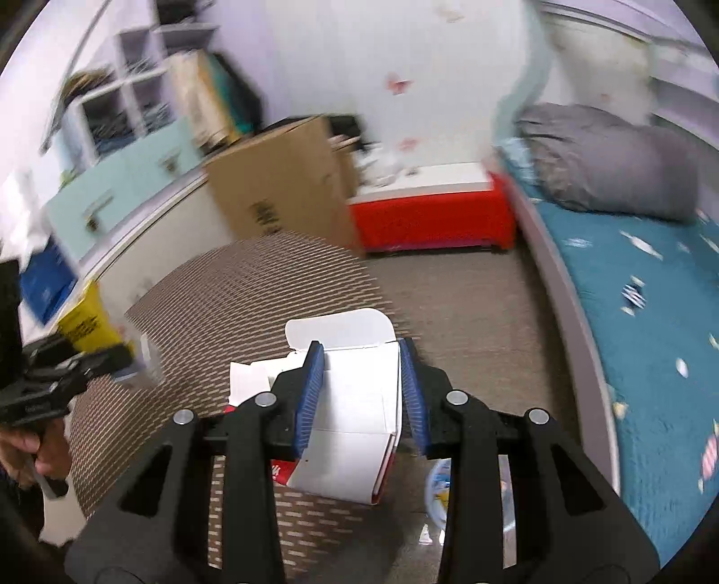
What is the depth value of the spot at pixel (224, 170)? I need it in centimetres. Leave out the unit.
91.2
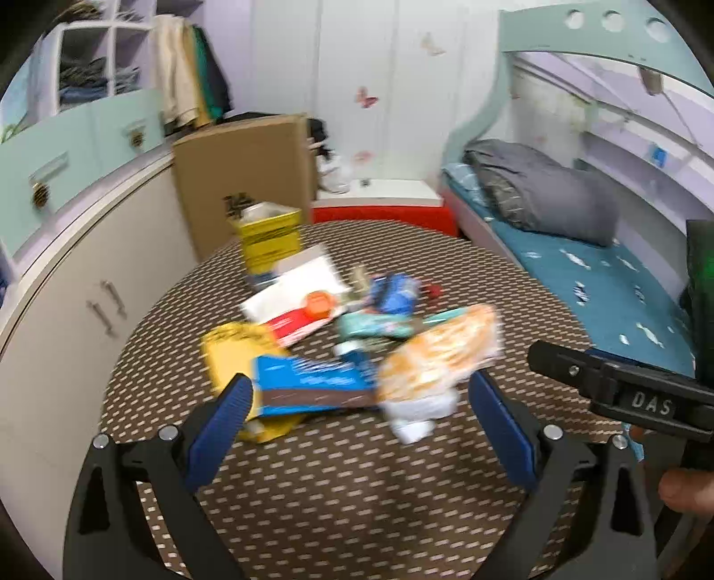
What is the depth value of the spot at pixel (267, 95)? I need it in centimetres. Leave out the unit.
109.7
